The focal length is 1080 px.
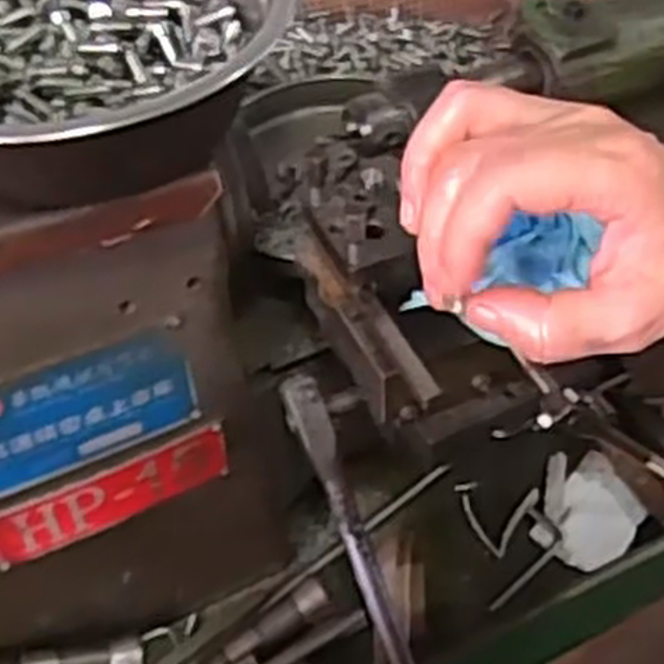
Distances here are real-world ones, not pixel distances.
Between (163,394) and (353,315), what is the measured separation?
3.87 inches

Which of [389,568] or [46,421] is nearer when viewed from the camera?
[46,421]

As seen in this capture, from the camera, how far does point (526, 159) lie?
0.29 m

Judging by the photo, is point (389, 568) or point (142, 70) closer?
point (142, 70)

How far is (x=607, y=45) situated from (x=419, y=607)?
0.32m

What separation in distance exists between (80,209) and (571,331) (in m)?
0.19

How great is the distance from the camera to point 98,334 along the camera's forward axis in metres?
0.46

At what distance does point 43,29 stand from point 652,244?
0.877ft

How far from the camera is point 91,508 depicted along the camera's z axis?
515mm

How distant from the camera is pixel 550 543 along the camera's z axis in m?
0.62

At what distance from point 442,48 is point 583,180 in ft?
1.93

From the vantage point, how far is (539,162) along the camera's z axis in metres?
0.29

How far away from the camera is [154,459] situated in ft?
1.68

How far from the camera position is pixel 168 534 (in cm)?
56.5

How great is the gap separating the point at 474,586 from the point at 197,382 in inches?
8.47

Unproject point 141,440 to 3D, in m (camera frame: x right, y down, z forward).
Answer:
(-0.084, 0.048, 0.503)

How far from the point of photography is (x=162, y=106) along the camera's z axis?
351 millimetres

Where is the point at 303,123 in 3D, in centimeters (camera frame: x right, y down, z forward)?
(-1.6, -12.0, 61.6)

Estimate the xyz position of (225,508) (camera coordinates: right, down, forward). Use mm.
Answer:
(-53, 90, 573)

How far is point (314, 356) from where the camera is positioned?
561mm
